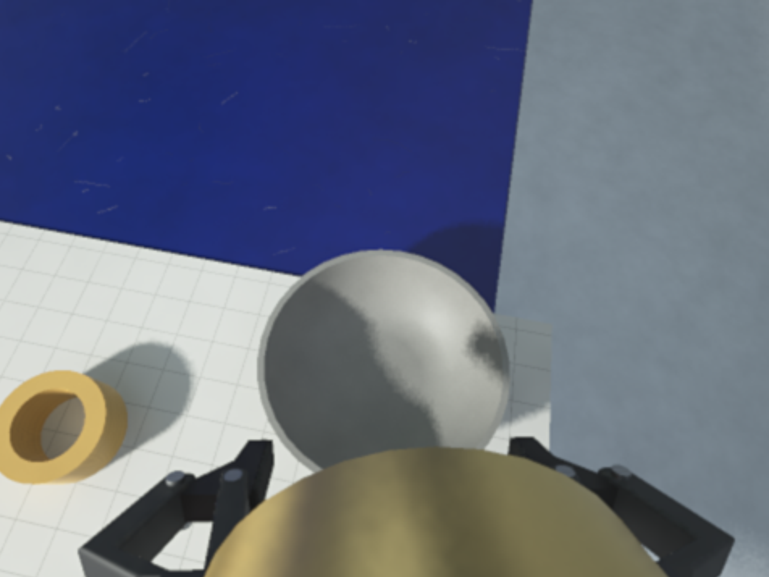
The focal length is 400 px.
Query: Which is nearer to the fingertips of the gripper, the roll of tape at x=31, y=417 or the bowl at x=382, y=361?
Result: the bowl
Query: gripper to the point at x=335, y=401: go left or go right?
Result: left
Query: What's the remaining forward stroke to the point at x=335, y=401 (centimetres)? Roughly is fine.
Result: 7 centimeters
